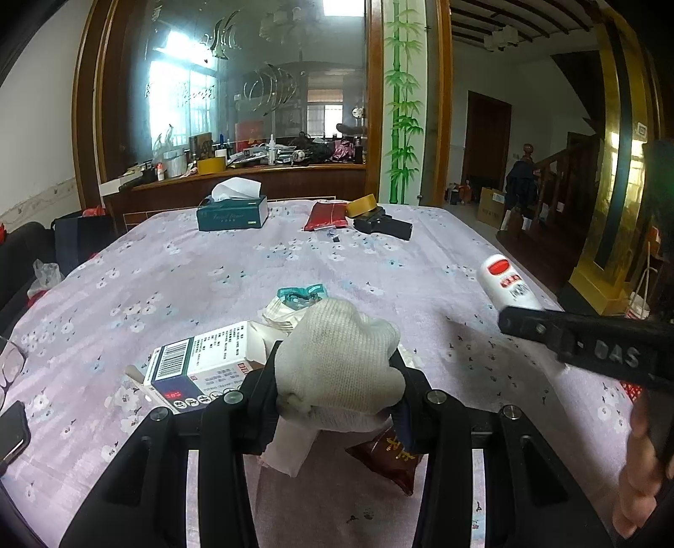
Roughly how much farther back than the barcode near (173, 359) is point (462, 345)? (in cm)

about 10.5 cm

depth of point (356, 63)
(in cm)

about 72.6 cm

Okay, the bunched off-white knit glove near (341, 350) versus the dark red wrapper near (388, 460): which one's closer to the camera?

the bunched off-white knit glove

Does point (391, 91) fall at a range of less than 40 cm from the camera?

no

Estimate depth: point (236, 116). (in cm)

about 83.6 cm

When you look at this photo, can you tell me which of the two, point (167, 238) or point (385, 466), is positioned farther away from the camera that took it?

point (167, 238)

Camera distance of point (213, 268)? (in cm)

about 36.6 cm

How far does the barcode near (173, 359) sit from the dark red wrapper near (388, 460)? (in cm)

about 13.9 cm

